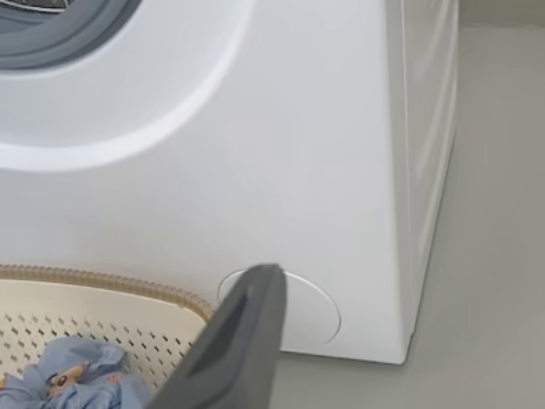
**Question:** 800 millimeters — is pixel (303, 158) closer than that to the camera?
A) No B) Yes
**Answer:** B) Yes

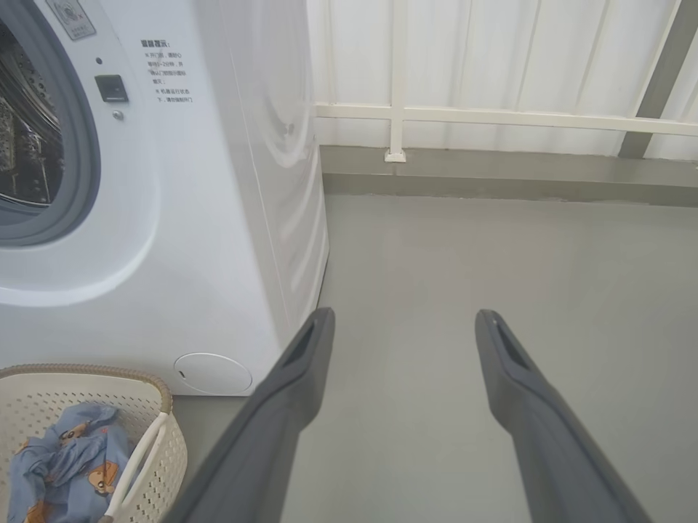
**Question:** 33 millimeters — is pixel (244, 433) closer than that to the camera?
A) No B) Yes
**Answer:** A) No

